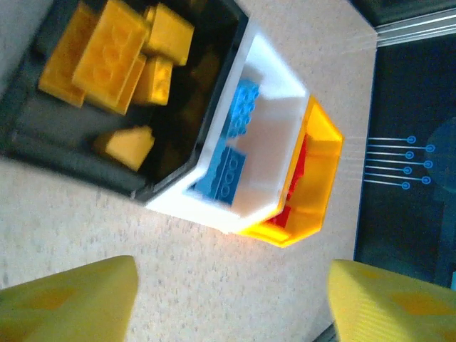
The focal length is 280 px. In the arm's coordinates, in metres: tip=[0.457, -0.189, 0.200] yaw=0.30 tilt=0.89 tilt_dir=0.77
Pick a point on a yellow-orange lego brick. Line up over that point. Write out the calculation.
Yellow-orange lego brick: at (54, 82)
Spot straight below the gripper: (62, 195)
Offset right in the picture ≈ -0.008 m
Offset up in the picture ≈ 0.083 m
Picture right, in the arm's axes = (cos(yaw), sin(yaw)) = (cos(0.30), sin(0.30)) = (0.955, 0.296)
Picture up, in the arm's axes = (-sin(yaw), cos(yaw)) = (-0.296, 0.955)
Move = offset right × picture right + offset up × picture up = -0.008 × (0.955, 0.296) + 0.083 × (-0.296, 0.955) = (-0.032, 0.077) m
New position = tip + move = (0.457, -0.189) + (-0.032, 0.077) = (0.425, -0.112) m
Distance to move = √((-0.032)² + 0.077²) = 0.083 m
Lined up to begin with (within 0.02 m)? 0.083 ≥ 0.02, so no
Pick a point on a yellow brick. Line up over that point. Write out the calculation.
Yellow brick: at (152, 88)
Spot straight below the gripper: (62, 195)
Offset right in the picture ≈ 0.058 m
Offset up in the picture ≈ 0.085 m
Picture right, in the arm's axes = (cos(yaw), sin(yaw)) = (cos(0.30), sin(0.30)) = (0.955, 0.296)
Picture up, in the arm's axes = (-sin(yaw), cos(yaw)) = (-0.296, 0.955)
Move = offset right × picture right + offset up × picture up = 0.058 × (0.955, 0.296) + 0.085 × (-0.296, 0.955) = (0.030, 0.098) m
New position = tip + move = (0.457, -0.189) + (0.030, 0.098) = (0.487, -0.091) m
Distance to move = √(0.030² + 0.098²) = 0.102 m
Lined up to begin with (within 0.02 m)? 0.102 ≥ 0.02, so no
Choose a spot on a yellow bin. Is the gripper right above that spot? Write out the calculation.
Yellow bin: at (306, 206)
Spot straight below the gripper: (62, 195)
Offset right in the picture ≈ 0.293 m
Offset up in the picture ≈ -0.051 m
Picture right, in the arm's axes = (cos(yaw), sin(yaw)) = (cos(0.30), sin(0.30)) = (0.955, 0.296)
Picture up, in the arm's axes = (-sin(yaw), cos(yaw)) = (-0.296, 0.955)
Move = offset right × picture right + offset up × picture up = 0.293 × (0.955, 0.296) + (-0.051) × (-0.296, 0.955) = (0.295, 0.038) m
New position = tip + move = (0.457, -0.189) + (0.295, 0.038) = (0.752, -0.151) m
Distance to move = √(0.295² + 0.038²) = 0.297 m
Lined up (within 0.02 m)? 0.297 ≥ 0.02, so no
